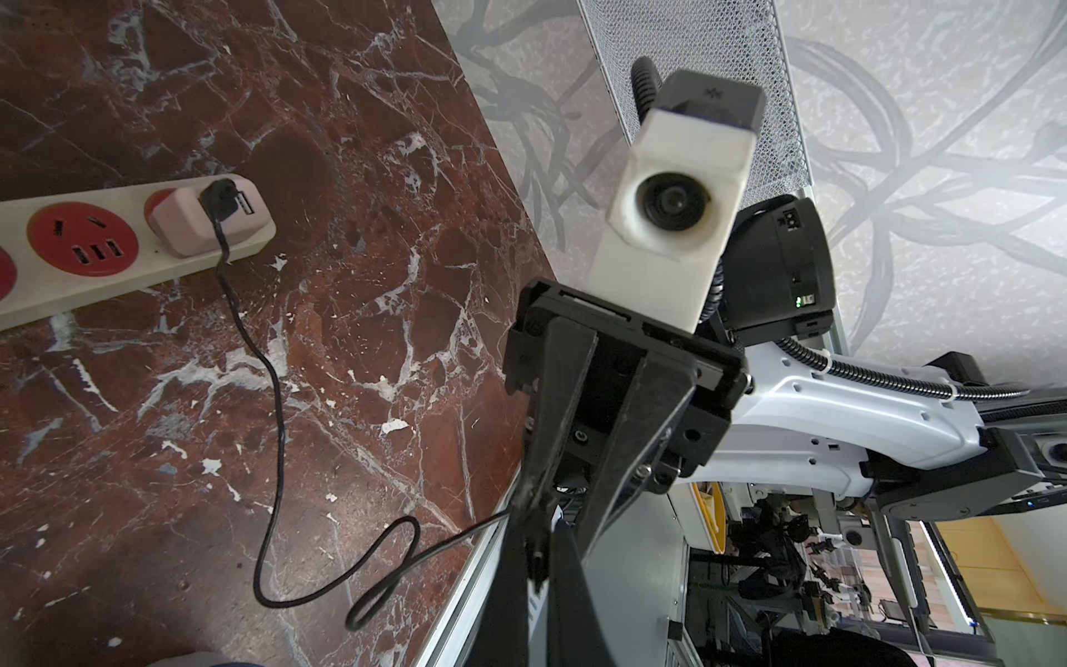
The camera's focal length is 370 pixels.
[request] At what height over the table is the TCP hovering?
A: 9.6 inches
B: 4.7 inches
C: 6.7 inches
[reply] A
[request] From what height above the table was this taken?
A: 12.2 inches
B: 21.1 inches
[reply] A
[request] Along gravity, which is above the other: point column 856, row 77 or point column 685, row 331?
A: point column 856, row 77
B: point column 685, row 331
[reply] A
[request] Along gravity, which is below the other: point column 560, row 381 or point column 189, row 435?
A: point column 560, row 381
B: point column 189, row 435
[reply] B
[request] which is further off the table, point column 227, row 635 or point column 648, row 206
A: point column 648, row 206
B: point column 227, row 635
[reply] A
